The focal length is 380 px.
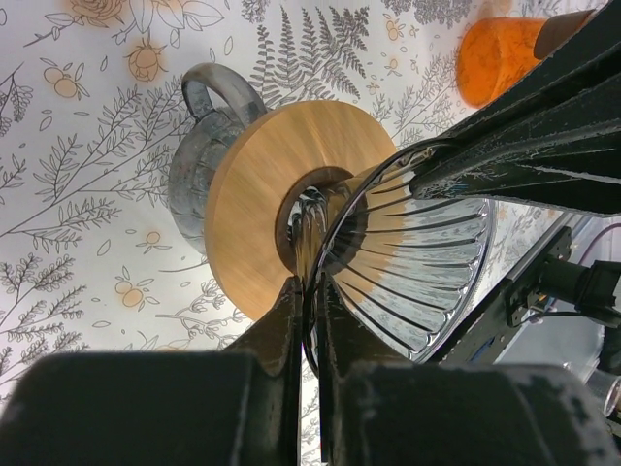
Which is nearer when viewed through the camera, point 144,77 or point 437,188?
point 437,188

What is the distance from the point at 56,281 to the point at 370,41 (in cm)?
28.9

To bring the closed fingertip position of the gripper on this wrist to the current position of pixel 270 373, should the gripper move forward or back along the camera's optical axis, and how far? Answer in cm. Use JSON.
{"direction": "back", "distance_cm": 10.8}

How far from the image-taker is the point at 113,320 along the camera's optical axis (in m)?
0.25

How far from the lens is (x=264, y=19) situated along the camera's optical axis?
0.849 ft

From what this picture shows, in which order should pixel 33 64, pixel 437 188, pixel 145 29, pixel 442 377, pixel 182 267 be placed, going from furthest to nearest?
pixel 182 267 → pixel 145 29 → pixel 33 64 → pixel 437 188 → pixel 442 377

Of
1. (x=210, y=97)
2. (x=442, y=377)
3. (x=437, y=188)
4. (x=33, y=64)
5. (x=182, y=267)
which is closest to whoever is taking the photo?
(x=442, y=377)

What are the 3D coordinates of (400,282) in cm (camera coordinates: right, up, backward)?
(4.4, -2.6, -19.8)

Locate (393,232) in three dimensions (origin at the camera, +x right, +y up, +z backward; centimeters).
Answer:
(3.9, 0.1, -19.4)

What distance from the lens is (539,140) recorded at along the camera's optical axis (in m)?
0.12

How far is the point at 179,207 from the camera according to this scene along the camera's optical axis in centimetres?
24.6

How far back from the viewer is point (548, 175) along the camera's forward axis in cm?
14.5

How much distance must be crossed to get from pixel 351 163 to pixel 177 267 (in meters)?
0.15

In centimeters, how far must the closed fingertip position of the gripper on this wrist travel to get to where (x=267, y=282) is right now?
3.8

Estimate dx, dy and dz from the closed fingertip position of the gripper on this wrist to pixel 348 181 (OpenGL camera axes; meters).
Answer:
(0.017, 0.044, -0.029)

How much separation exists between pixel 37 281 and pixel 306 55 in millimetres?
232

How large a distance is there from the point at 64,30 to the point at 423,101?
295 mm

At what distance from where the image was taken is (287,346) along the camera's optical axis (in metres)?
0.08

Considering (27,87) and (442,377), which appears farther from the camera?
(27,87)

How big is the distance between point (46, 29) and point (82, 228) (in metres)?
0.11

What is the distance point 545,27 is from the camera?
1.072ft

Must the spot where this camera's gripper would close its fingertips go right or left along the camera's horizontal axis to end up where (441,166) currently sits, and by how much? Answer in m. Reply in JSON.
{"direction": "right", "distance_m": 0.050}

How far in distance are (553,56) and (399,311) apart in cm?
12.6

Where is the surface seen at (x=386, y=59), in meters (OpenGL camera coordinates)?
(0.061, 0.152, -0.331)

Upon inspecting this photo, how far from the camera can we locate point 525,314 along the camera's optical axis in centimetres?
61.7

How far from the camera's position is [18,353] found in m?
0.22
